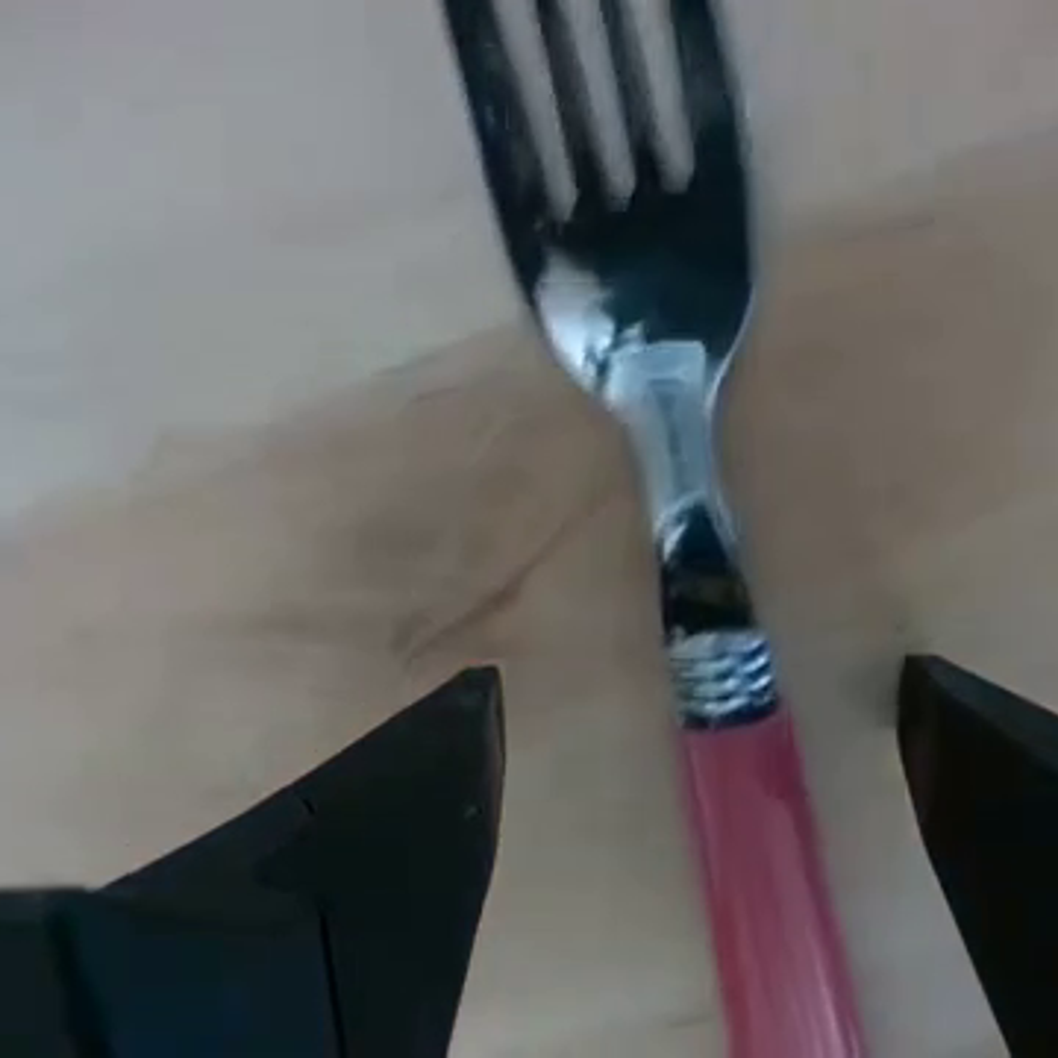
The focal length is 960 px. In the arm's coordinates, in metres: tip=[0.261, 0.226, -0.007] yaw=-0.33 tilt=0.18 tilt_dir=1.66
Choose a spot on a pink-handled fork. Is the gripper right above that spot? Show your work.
Pink-handled fork: pixel (695, 556)
Where the gripper would land: (697, 705)
Error right in the image ≈ -0.001 m
Error up in the image ≈ 0.018 m
Image right, in the arm's axes = (cos(yaw), sin(yaw)) = (cos(-0.33), sin(-0.33)) = (0.946, -0.324)
Image up, in the arm's axes = (-sin(yaw), cos(yaw)) = (0.324, 0.946)
Move = error right * image right + error up * image up = -0.001 * (0.946, -0.324) + 0.018 * (0.324, 0.946) = (0.005, 0.017) m
New position = tip + move = (0.261, 0.226) + (0.005, 0.017) = (0.266, 0.243) m
Distance to move = sqrt(0.005^2 + 0.017^2) = 0.018 m
Lined up (within 0.02 m)? 0.018 < 0.02, so yes
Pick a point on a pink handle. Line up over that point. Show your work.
Pink handle: pixel (759, 868)
Where the gripper would land: (697, 705)
Error right in the image ≈ 0.007 m
Error up in the image ≈ -0.018 m
Image right, in the arm's axes = (cos(yaw), sin(yaw)) = (cos(-0.33), sin(-0.33)) = (0.946, -0.324)
Image up, in the arm's axes = (-sin(yaw), cos(yaw)) = (0.324, 0.946)
Move = error right * image right + error up * image up = 0.007 * (0.946, -0.324) + (-0.018) * (0.324, 0.946) = (0.001, -0.019) m
New position = tip + move = (0.261, 0.226) + (0.001, -0.019) = (0.262, 0.207) m
Distance to move = sqrt(0.001^2 + (-0.019)^2) = 0.019 m
Already lined up (within 0.02 m)? 0.019 < 0.02, so yes
